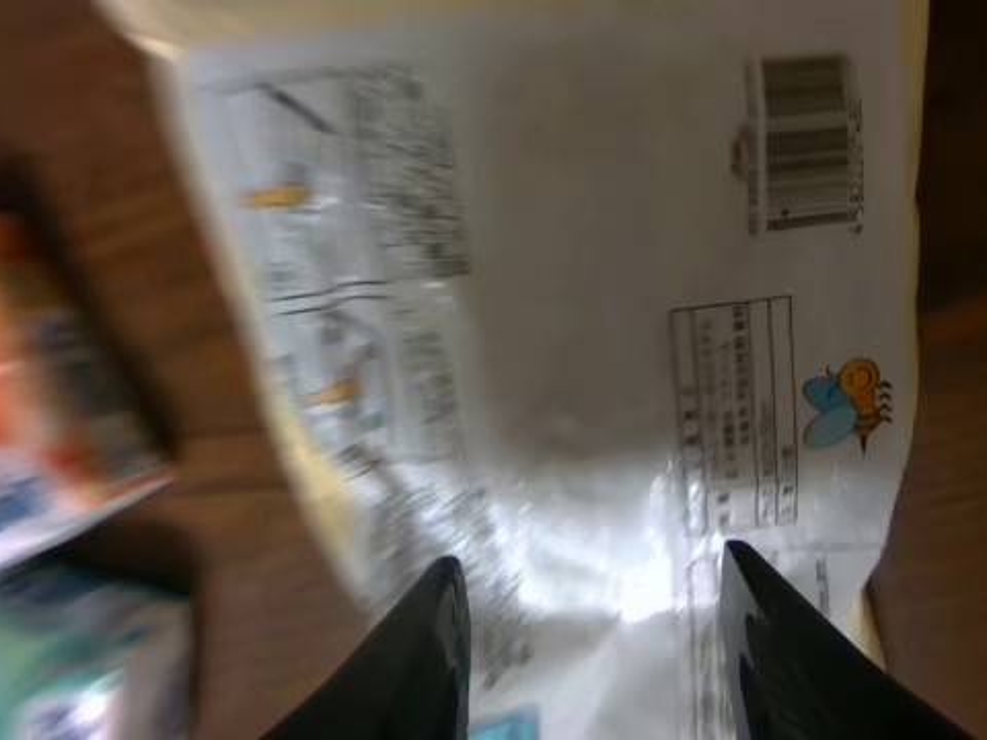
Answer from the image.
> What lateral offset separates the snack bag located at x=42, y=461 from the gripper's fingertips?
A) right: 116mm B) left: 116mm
B
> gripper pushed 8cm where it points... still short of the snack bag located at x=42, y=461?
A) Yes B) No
B
